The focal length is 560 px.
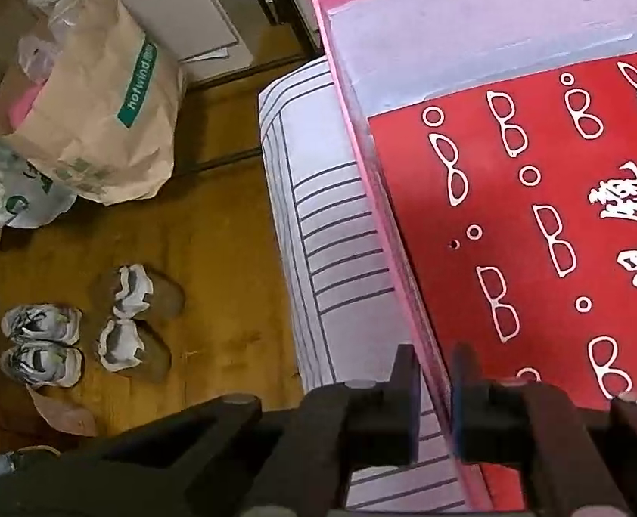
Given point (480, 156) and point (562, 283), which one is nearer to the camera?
point (562, 283)

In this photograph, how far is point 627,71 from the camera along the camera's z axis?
240 mm

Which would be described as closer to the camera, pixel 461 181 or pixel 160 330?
pixel 461 181

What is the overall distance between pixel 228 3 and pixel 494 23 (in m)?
1.070

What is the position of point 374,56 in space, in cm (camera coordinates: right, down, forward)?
(2.3, -8.9, 23.8)

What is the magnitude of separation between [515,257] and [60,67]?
0.817m

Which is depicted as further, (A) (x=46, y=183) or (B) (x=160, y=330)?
(B) (x=160, y=330)

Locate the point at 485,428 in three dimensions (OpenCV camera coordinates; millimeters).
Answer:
(28, 30, 93)

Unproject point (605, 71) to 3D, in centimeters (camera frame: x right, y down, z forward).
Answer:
(14.1, -9.4, 24.5)

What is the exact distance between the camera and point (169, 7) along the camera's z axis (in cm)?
110.0

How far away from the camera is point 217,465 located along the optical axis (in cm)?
7.4

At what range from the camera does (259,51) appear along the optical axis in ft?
4.267

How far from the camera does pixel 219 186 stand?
1.191 metres

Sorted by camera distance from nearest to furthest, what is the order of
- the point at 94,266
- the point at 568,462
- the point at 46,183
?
the point at 568,462 → the point at 46,183 → the point at 94,266

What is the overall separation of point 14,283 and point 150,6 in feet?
2.507

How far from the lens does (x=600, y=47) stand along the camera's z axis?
0.808 ft

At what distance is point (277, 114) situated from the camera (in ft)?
1.100

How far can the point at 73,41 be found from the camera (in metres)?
0.819

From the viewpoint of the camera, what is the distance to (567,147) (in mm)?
240

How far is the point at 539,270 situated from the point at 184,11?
43.67 inches

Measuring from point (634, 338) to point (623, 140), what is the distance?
3.83 inches

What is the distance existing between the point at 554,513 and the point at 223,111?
4.271 feet

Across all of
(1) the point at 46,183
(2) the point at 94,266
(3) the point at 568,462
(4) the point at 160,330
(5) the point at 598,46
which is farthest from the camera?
(2) the point at 94,266
